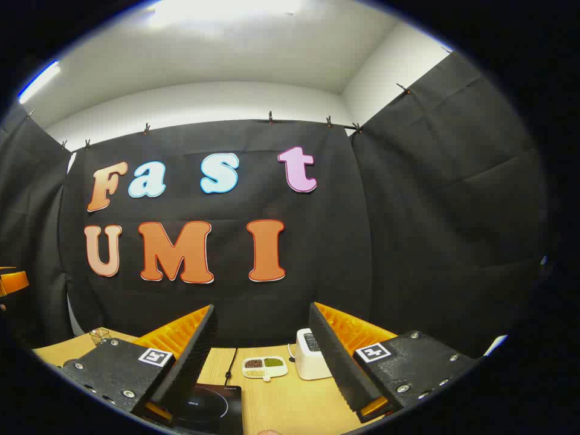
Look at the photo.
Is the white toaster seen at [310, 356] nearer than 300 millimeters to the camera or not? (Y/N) N.
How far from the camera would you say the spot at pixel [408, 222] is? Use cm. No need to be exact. 81 centimeters.
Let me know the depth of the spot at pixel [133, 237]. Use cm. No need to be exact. 65 centimeters.
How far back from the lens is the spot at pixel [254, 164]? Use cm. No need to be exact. 90 centimeters.
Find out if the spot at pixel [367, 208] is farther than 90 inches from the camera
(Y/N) N.
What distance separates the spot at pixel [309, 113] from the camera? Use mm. 1796 millimeters.
